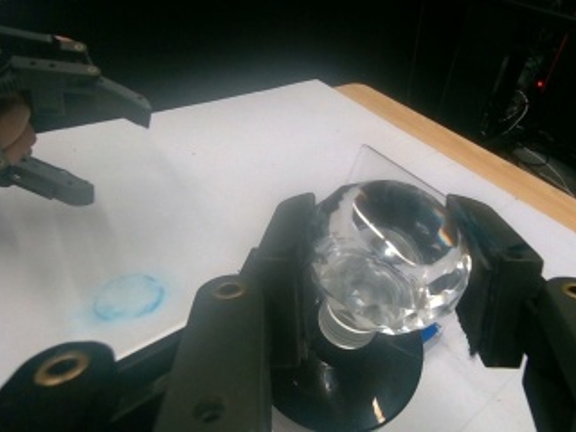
What depth does the camera see the faceted crystal knob at? 85mm
Quick one: is the faceted crystal knob under 20mm wide? (yes/no) no
